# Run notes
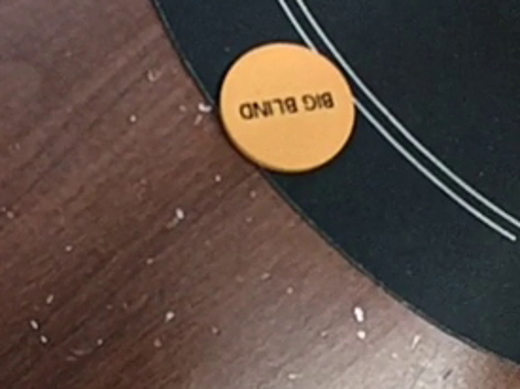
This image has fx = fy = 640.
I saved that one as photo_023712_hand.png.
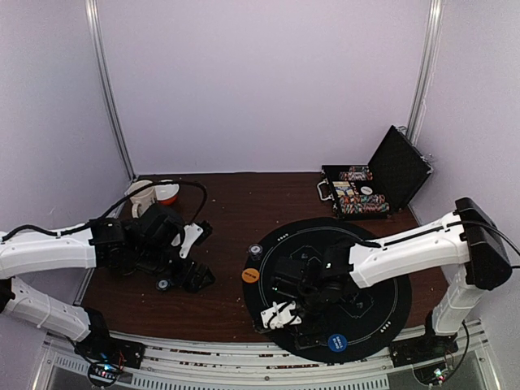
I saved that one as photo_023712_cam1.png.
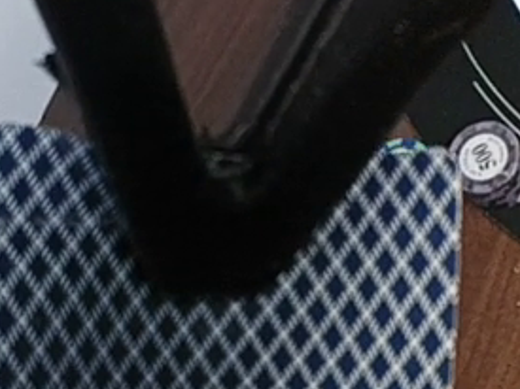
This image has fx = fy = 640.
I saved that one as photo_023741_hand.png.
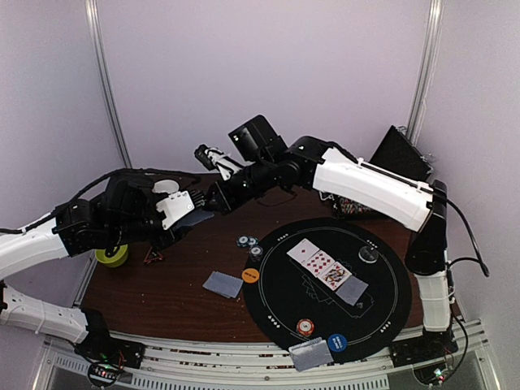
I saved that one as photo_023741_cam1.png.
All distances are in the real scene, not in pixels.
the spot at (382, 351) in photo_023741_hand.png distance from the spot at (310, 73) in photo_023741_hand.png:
3 cm
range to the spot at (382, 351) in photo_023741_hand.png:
7 cm
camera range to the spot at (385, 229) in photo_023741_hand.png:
7 cm
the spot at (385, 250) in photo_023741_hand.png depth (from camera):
7 cm
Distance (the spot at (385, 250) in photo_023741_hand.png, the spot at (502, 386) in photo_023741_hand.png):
26 cm
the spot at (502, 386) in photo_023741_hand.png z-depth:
29 cm
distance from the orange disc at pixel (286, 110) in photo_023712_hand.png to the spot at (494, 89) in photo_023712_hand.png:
9 cm
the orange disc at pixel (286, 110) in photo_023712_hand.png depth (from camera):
22 cm
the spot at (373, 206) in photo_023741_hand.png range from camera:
7 cm
